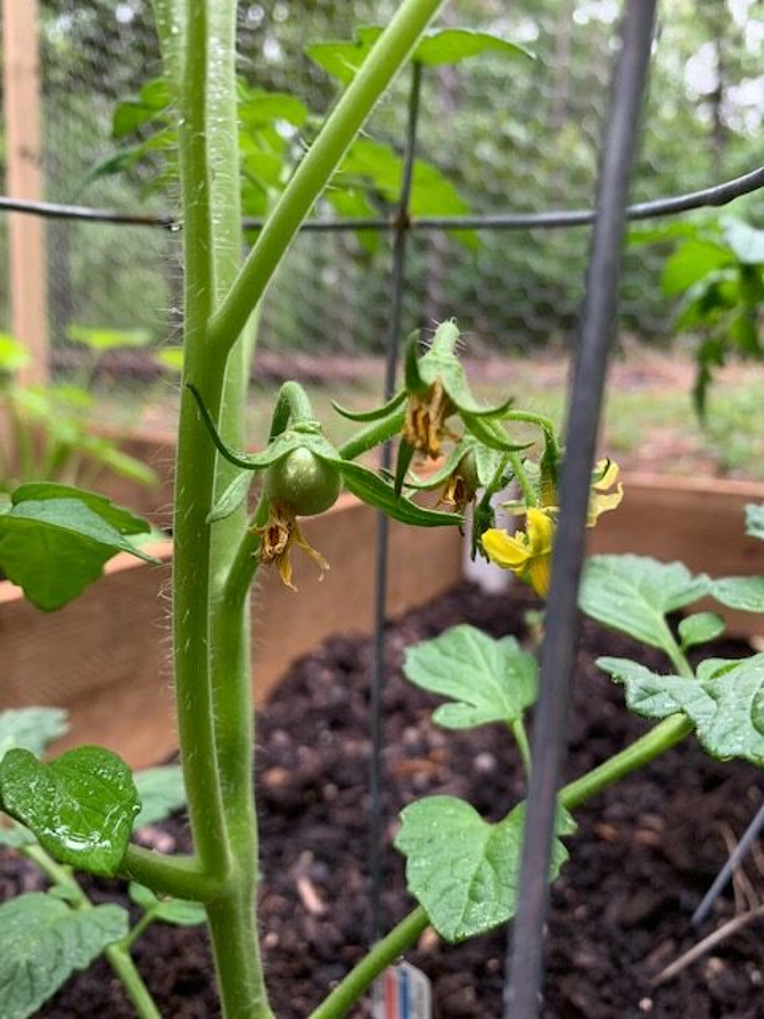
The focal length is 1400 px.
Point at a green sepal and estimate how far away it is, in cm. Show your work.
Location: (390, 499)
Edges: (339, 468), (462, 523)
Size in pixels = √((462 - 339)² + (523 - 468)²) = 135 px
Physical size ≈ 2.0 cm
Depth = focal length × physical size / size in pixels = 1400 × 2.0 / 135 = 20.7 cm
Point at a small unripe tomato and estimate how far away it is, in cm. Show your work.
Location: (301, 483)
Edges: (263, 478), (339, 488)
Size in pixels = √((339 - 263)² + (488 - 478)²) = 77 px
Physical size ≈ 1.1 cm
Depth = focal length × physical size / size in pixels = 1400 × 1.1 / 77 = 20.0 cm
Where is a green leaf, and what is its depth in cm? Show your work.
Location: (465, 863)
Edges: (397, 838), (553, 879)
Size in pixels = √((553 - 397)² + (879 - 838)²) = 161 px
Physical size ≈ 2.7 cm
Depth = focal length × physical size / size in pixels = 1400 × 2.7 / 161 = 23.5 cm
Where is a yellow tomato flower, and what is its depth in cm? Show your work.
Location: (526, 550)
Edges: (516, 532), (546, 594)
Size in pixels = √((546 - 516)² + (594 - 532)²) = 69 px
Physical size ≈ 1.1 cm
Depth = focal length × physical size / size in pixels = 1400 × 1.1 / 69 = 22.3 cm
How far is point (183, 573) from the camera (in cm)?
22.5
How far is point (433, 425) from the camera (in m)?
0.199
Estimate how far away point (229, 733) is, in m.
0.247
